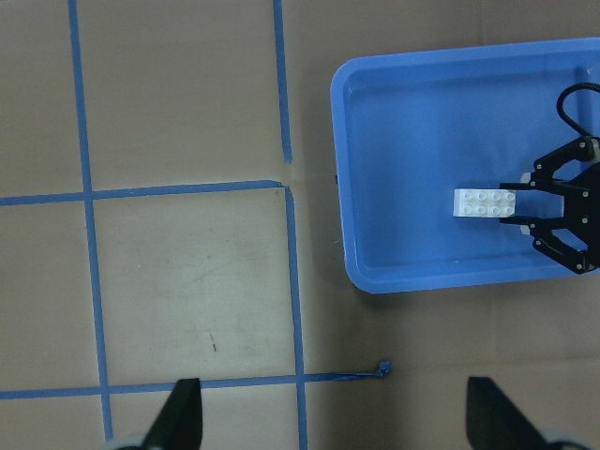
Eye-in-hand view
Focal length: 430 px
What's the distance to the spot at (267, 49) from the camera position?
Answer:
The depth is 51.3 centimetres.
For this image, determine the depth of the spot at (433, 324).
Answer:
Approximately 52.9 centimetres.
Compute the depth of the spot at (272, 375) in camera coordinates.
Answer:
Its depth is about 53.3 centimetres.
Not the pixel distance, the real one: how far is the spot at (267, 49) from the spot at (272, 375)?
Answer:
Estimated: 39.4 centimetres.
90 centimetres — is the spot at (381, 83) closer than that to the camera? Reply YES or NO.
Answer:
YES.
Estimate the true distance between the spot at (433, 324) and the spot at (148, 21).
Answer:
roughly 49.9 centimetres
Distance of the spot at (490, 336) from the lens?
Answer:
Roughly 52.9 centimetres from the viewpoint.
Not the pixel distance, the real one: how far is the spot at (41, 390) from the spot at (490, 336)?
Answer:
Estimated: 55.7 centimetres.
